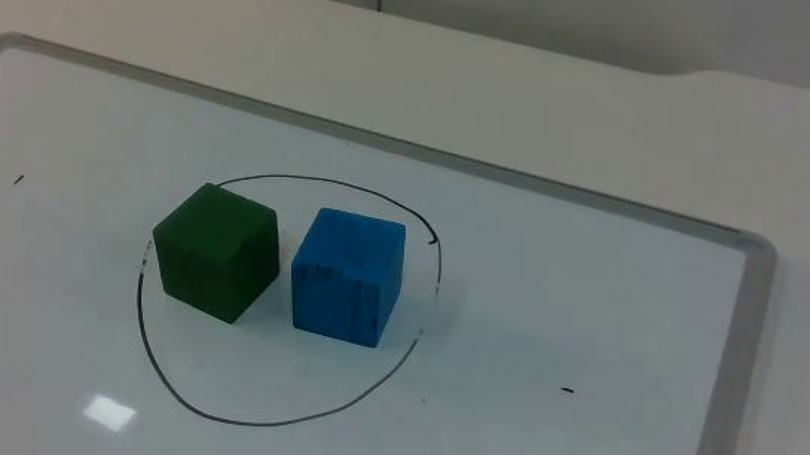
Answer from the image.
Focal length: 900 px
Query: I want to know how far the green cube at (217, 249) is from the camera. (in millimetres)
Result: Roughly 482 millimetres from the viewpoint.
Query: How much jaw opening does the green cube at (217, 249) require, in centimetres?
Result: About 7.3 centimetres.
